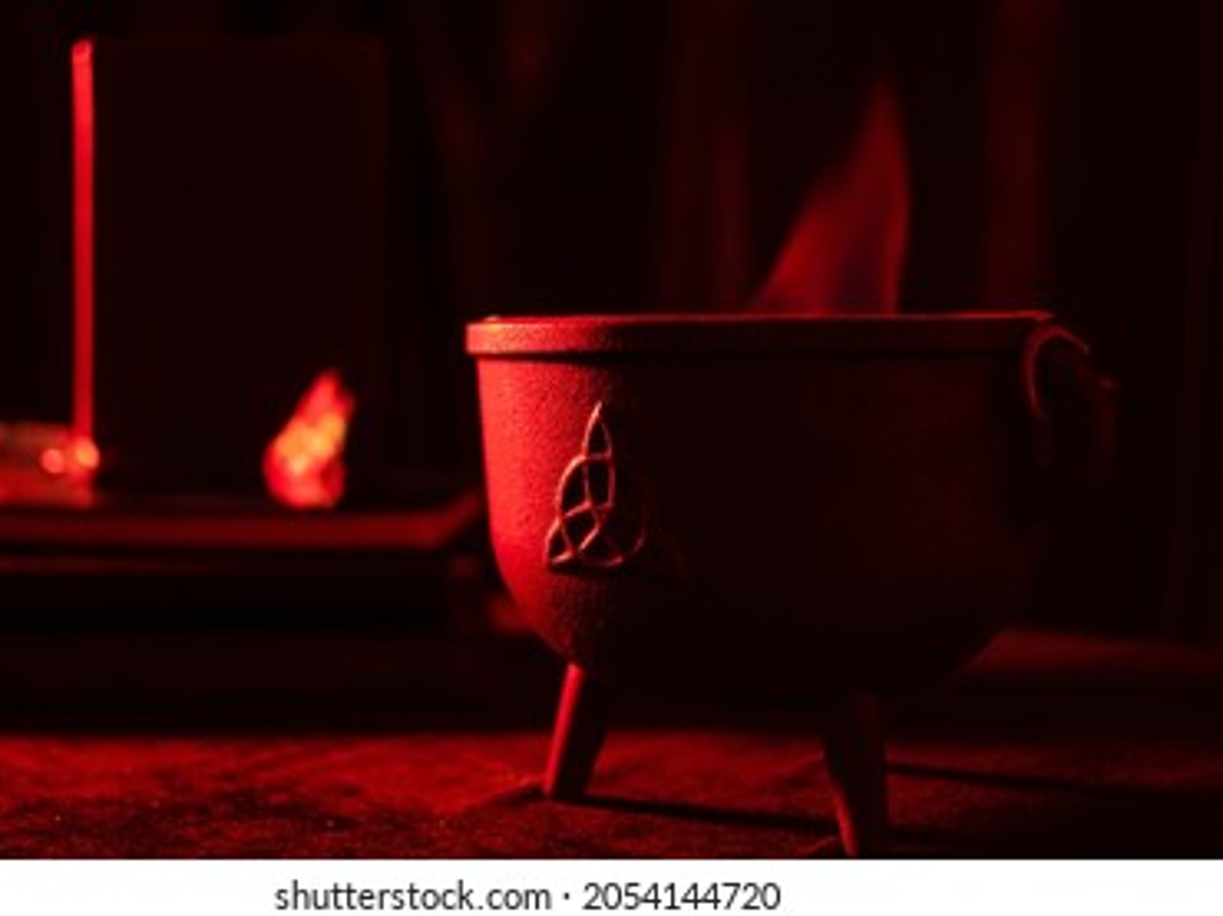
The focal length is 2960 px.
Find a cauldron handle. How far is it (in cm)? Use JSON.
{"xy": [1069, 411], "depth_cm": 77.9}
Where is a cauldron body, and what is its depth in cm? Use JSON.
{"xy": [761, 491], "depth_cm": 76.3}
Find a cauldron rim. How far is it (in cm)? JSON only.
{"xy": [745, 335], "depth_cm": 75.7}
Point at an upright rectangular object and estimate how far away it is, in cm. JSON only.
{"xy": [233, 249], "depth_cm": 101.0}
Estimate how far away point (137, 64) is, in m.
1.00
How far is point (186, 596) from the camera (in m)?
0.94
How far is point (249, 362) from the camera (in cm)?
101.4
